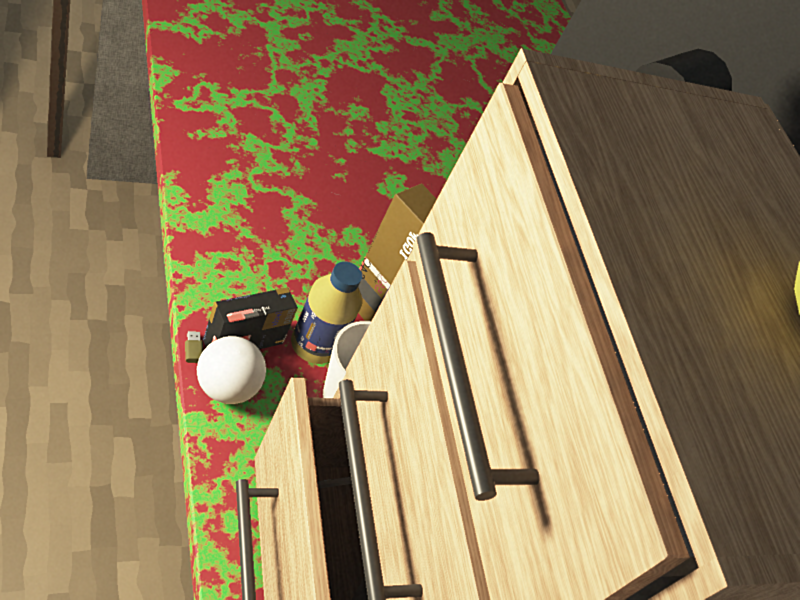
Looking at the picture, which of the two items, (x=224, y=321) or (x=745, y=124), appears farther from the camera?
(x=224, y=321)

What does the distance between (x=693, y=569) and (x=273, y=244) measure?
2.380 feet

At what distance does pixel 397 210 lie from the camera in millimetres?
879

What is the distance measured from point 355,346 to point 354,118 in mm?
431

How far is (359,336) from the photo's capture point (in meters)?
0.89

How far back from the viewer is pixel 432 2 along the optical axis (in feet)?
4.81

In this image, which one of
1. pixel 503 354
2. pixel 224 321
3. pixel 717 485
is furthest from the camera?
pixel 224 321

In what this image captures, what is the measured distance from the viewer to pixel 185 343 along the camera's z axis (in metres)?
0.89

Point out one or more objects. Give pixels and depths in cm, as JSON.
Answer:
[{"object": "plug", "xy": [193, 347], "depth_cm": 88.2}, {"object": "bottle", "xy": [327, 313], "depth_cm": 86.6}]

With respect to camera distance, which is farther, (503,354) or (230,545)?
(230,545)

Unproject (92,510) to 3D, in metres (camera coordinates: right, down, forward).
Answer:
(-0.610, 0.418, 1.707)

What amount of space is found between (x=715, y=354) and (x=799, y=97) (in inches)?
22.05

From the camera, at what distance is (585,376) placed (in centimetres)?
39.3

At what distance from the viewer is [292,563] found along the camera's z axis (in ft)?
2.21

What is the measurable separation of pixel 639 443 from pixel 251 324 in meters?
0.56

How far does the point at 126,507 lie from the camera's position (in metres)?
1.73

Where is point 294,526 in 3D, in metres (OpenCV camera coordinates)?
(-0.083, 0.178, 0.674)

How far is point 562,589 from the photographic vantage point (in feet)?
1.30
